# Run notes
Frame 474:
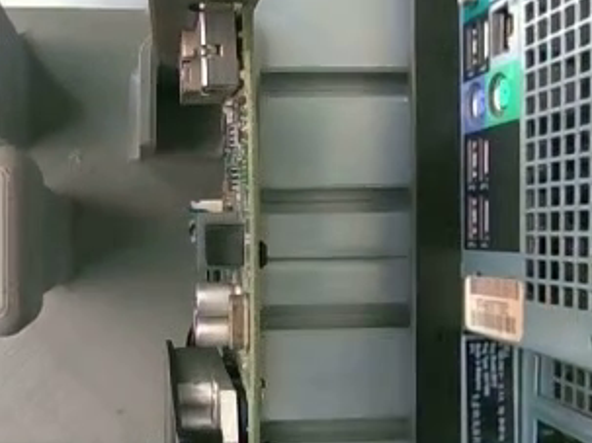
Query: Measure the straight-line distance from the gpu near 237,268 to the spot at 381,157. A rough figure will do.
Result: 14 cm.
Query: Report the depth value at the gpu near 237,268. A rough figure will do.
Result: 15 cm.
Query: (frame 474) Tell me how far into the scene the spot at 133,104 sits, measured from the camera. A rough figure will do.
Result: 25 cm.
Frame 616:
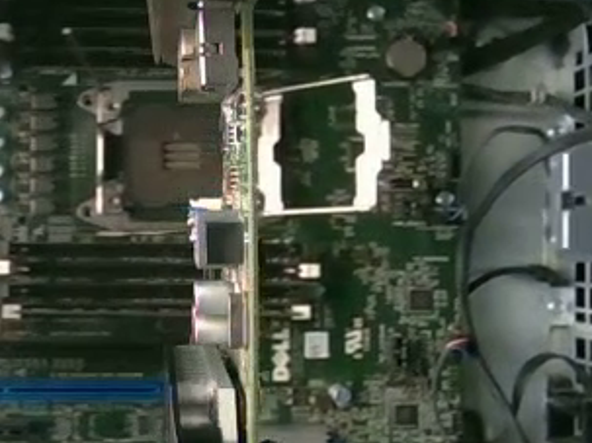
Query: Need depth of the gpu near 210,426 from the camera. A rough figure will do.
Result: 13 cm.
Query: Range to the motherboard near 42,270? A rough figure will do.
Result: 36 cm.
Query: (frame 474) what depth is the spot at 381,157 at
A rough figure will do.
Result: 27 cm.
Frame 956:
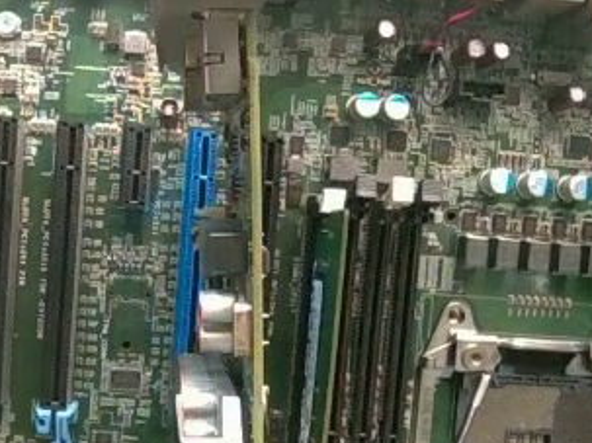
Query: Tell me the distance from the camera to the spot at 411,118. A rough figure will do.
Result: 26 cm.
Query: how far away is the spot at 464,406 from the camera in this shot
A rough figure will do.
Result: 26 cm.
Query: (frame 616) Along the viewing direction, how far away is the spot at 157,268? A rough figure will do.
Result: 38 cm.
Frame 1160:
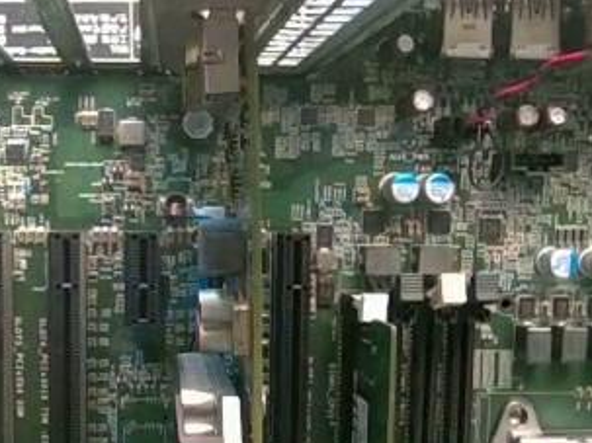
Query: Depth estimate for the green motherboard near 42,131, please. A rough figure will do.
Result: 20 cm.
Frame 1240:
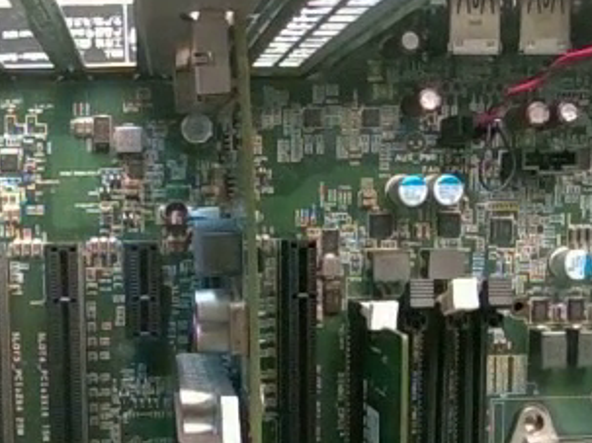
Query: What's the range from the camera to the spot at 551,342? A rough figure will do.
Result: 22 cm.
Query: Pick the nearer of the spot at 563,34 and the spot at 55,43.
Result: The spot at 55,43.
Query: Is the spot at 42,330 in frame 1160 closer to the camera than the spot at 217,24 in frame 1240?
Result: No.
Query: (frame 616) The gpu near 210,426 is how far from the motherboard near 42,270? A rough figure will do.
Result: 26 cm.
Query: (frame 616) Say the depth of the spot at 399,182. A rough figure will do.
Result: 39 cm.
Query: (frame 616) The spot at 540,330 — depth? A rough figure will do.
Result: 43 cm.
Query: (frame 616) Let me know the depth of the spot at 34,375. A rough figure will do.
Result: 36 cm.
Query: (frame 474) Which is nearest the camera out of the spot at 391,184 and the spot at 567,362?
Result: The spot at 567,362.
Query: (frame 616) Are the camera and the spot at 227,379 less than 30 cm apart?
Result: Yes.
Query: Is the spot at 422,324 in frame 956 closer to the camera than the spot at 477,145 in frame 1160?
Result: No.
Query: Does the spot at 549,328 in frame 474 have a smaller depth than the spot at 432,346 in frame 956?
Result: Yes.
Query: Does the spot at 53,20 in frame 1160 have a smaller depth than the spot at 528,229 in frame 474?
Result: Yes.
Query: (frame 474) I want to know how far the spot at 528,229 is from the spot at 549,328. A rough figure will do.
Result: 3 cm.
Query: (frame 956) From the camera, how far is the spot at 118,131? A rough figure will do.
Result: 24 cm.
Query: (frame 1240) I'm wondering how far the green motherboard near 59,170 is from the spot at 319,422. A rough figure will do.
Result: 10 cm.
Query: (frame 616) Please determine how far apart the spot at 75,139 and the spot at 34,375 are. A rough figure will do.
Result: 12 cm.
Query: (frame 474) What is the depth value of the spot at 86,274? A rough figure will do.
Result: 25 cm.
